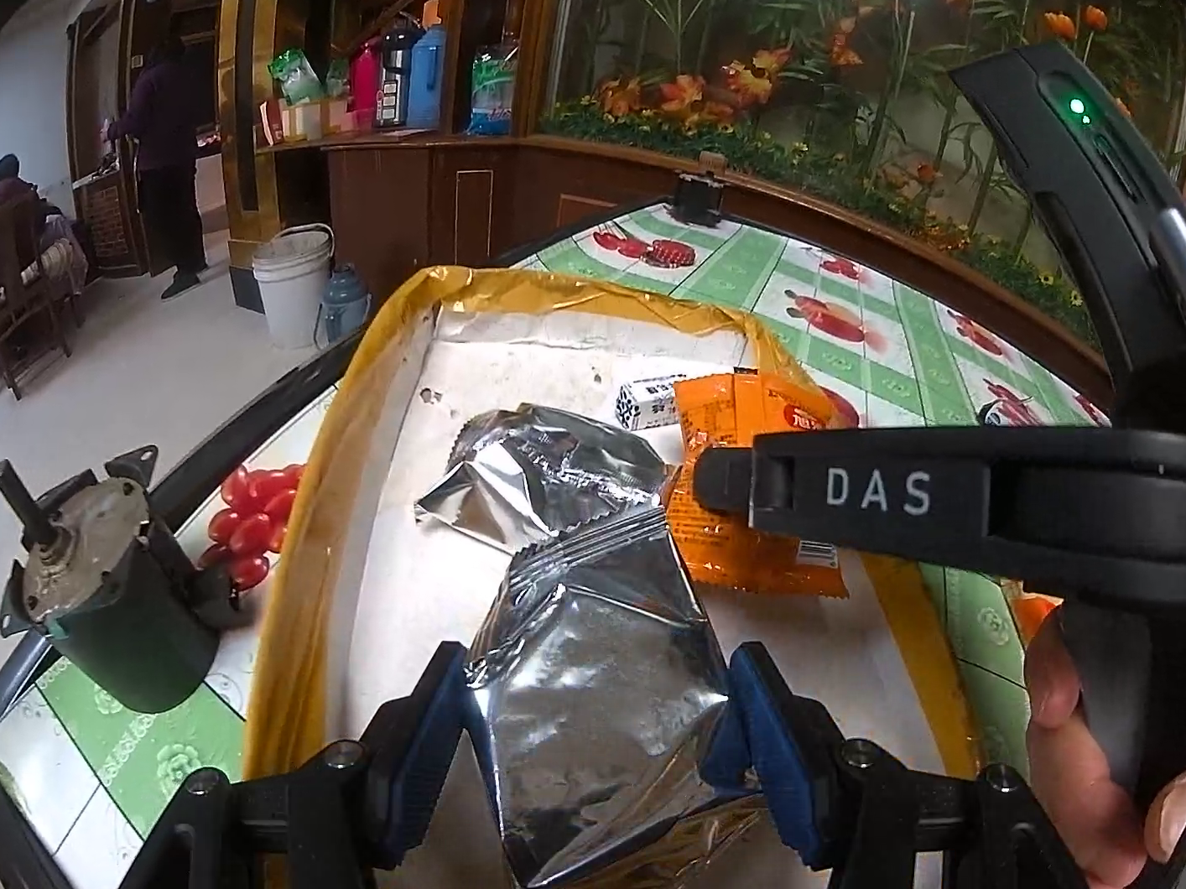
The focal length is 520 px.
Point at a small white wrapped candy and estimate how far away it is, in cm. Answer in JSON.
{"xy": [648, 401], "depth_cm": 22.3}
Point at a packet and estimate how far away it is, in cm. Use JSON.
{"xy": [741, 546], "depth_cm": 15.5}
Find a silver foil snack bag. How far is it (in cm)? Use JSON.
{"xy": [606, 707], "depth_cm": 10.2}
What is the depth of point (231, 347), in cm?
155.6
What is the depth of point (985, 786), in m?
0.060
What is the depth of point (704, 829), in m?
0.090
